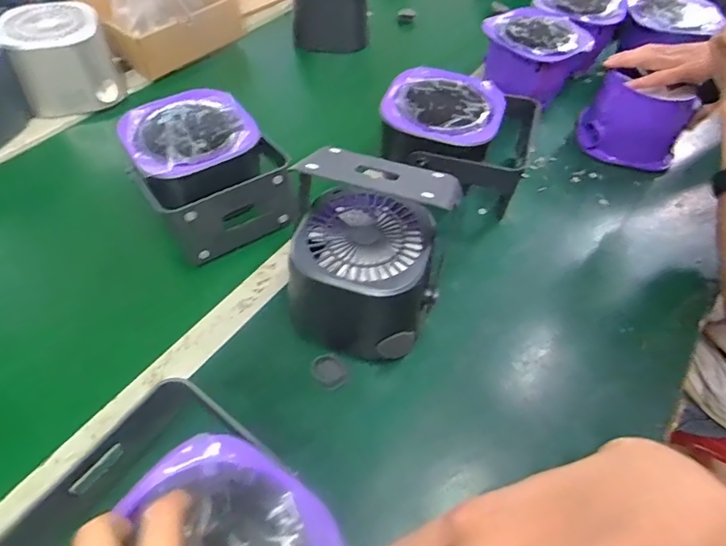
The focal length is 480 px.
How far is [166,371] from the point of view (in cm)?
46.7

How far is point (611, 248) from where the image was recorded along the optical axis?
621 mm

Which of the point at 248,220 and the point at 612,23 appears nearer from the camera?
the point at 248,220

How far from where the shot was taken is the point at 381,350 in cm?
47.3

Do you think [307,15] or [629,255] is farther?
[307,15]

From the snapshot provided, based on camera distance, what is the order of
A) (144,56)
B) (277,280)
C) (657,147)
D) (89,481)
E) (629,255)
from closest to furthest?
(89,481) < (277,280) < (629,255) < (657,147) < (144,56)

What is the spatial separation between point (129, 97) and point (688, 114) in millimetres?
803

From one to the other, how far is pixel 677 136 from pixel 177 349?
68.6cm

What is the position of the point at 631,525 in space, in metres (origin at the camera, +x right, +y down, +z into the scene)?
(0.082, 0.077, 0.148)

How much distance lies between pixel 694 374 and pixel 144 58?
0.930m

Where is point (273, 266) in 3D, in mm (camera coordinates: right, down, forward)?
(-103, -8, 551)

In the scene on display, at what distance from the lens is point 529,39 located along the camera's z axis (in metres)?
0.684

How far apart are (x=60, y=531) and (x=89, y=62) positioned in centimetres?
61.0

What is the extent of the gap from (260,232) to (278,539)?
351 mm

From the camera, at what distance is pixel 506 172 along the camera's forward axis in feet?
1.795

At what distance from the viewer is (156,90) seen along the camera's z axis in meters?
0.791

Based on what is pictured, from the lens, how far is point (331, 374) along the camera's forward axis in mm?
463

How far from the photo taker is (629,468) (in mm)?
164

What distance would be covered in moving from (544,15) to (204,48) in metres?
0.540

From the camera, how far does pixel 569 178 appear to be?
65.6cm

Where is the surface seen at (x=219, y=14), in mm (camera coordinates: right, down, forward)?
(-231, -414, 771)

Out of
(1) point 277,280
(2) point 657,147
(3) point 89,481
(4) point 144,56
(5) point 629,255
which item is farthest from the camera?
(4) point 144,56

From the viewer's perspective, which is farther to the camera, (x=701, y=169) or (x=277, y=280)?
(x=701, y=169)
